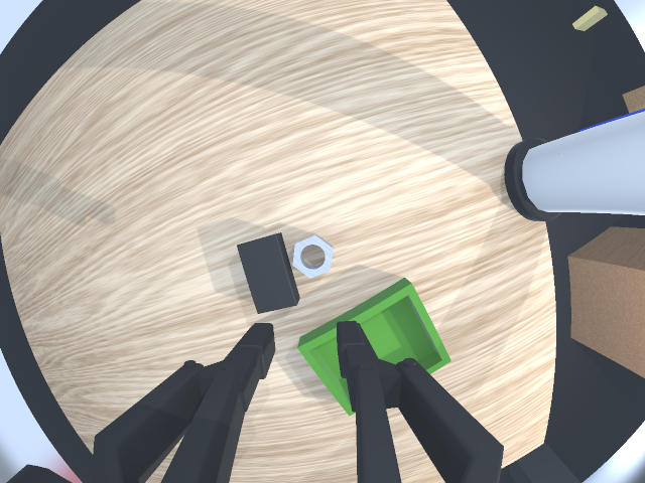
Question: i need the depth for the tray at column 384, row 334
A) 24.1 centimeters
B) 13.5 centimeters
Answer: A) 24.1 centimeters

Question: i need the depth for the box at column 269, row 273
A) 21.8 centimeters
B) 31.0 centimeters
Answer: A) 21.8 centimeters

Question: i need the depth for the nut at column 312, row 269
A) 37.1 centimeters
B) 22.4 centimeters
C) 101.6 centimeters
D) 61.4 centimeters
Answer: B) 22.4 centimeters

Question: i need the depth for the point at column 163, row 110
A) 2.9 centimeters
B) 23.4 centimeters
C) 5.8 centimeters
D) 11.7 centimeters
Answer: B) 23.4 centimeters

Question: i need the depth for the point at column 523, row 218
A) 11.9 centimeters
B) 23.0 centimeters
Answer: B) 23.0 centimeters

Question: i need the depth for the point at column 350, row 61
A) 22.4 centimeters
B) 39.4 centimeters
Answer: A) 22.4 centimeters

